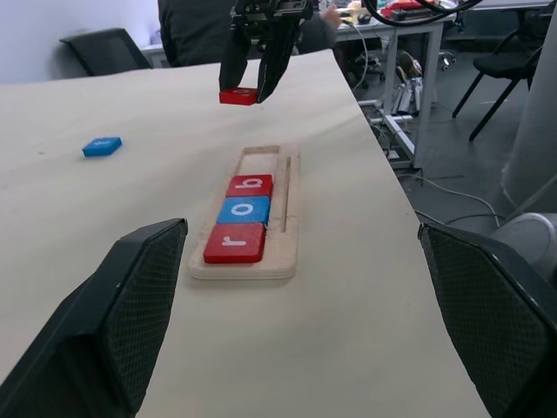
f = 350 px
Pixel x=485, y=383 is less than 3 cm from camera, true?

no

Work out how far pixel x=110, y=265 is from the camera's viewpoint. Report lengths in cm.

6.9 cm

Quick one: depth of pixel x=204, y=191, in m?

0.290 m

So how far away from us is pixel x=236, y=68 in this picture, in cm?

34.8 cm

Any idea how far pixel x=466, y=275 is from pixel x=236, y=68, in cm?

32.5 cm

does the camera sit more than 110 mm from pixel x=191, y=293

yes

